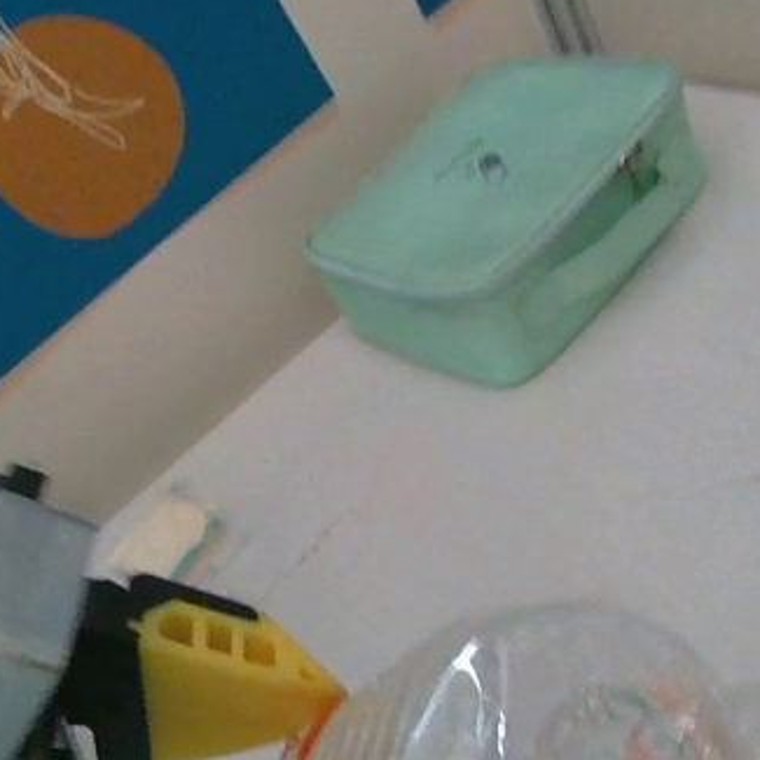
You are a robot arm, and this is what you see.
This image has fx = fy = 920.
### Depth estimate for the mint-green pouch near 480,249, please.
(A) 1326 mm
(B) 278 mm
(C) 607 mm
C

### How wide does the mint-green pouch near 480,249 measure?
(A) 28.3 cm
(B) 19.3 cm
A

